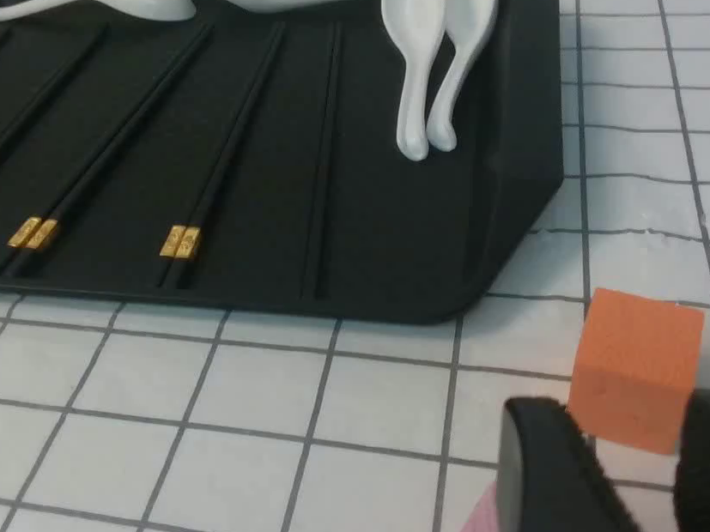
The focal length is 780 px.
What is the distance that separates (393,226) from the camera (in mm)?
348

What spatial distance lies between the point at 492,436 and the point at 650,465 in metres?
0.049

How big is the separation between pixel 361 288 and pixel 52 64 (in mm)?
296

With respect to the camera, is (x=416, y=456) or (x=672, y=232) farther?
(x=672, y=232)

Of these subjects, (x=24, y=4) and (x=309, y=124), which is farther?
(x=24, y=4)

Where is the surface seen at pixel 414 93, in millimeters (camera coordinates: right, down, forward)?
(29, -86, 390)

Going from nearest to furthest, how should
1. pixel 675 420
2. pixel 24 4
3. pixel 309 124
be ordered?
1. pixel 675 420
2. pixel 309 124
3. pixel 24 4

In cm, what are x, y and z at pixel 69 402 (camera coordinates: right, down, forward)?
(-11.0, 5.3, 29.5)

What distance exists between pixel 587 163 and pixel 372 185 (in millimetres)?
98

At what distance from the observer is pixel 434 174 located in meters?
0.370

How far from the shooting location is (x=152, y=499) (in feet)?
0.855

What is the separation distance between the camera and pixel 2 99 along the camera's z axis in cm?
46.9

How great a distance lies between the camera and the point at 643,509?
0.242 meters

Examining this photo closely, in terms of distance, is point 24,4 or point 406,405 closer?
point 406,405

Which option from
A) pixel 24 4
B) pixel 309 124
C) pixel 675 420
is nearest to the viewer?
pixel 675 420

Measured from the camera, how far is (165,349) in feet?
1.012

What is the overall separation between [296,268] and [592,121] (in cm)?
16.6

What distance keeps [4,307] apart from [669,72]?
0.342 metres

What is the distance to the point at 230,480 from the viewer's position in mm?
263

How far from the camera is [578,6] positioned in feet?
1.545

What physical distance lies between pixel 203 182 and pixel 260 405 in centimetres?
14.3

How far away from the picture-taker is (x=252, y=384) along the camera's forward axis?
29.2cm

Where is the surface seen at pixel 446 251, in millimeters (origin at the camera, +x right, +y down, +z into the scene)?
(38, -6, 332)
